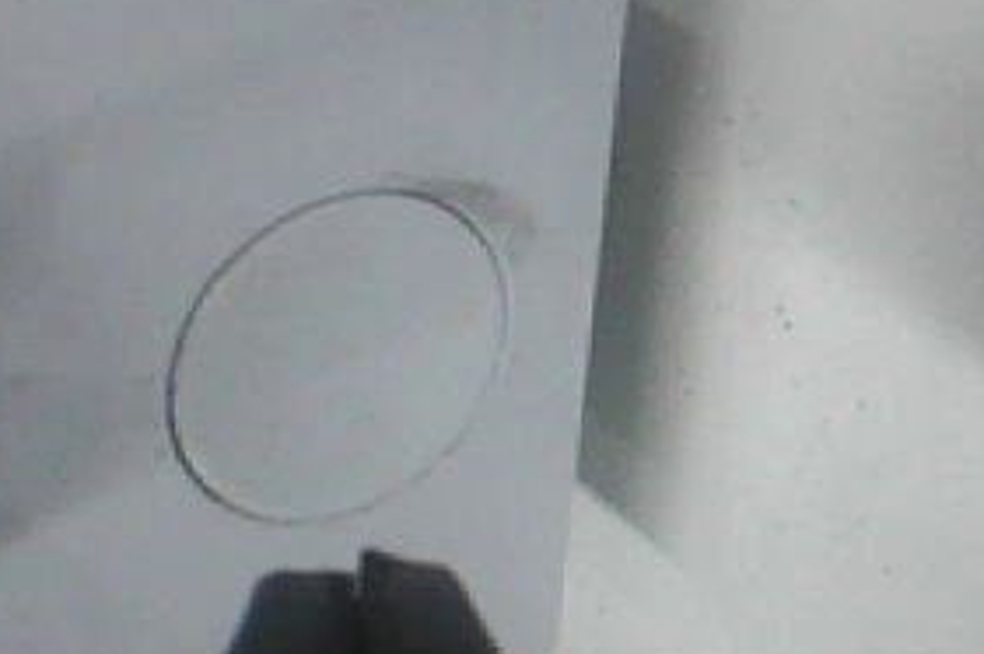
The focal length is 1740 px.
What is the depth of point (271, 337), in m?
0.165
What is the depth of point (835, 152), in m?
0.168
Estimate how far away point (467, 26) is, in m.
0.162
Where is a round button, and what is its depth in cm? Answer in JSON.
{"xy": [341, 351], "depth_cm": 16.9}
